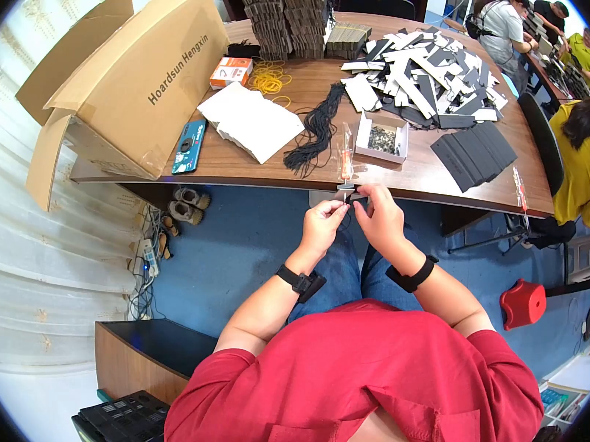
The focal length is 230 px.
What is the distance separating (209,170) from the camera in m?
0.480

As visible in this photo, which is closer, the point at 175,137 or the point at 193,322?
the point at 175,137

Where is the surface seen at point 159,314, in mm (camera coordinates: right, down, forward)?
(-819, 576, 1115)

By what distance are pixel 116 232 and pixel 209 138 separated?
2.982 ft

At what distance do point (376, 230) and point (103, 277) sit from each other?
1325 mm

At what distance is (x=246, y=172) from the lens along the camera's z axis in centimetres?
46.2

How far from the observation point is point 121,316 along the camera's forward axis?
3.275 ft

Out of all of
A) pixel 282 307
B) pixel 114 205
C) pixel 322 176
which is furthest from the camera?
pixel 114 205

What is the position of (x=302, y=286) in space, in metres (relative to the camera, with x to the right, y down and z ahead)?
(0.014, 0.120, 0.408)

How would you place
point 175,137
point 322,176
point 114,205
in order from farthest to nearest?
point 114,205 → point 175,137 → point 322,176

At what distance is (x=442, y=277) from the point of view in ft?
1.063

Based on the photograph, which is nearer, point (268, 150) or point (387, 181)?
point (387, 181)

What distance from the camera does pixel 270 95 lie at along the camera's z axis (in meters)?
0.522

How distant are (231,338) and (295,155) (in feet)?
1.202

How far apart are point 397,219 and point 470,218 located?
3.562ft

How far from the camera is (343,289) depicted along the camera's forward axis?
1.783 ft

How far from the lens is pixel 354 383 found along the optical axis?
179 mm

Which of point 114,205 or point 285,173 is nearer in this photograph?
point 285,173

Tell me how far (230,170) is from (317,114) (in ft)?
0.757

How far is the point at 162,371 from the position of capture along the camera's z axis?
51.5 cm

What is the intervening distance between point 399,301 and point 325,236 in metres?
0.279

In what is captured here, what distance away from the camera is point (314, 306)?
51.9 centimetres

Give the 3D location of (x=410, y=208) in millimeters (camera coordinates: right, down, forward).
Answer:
(645, -68, 1160)
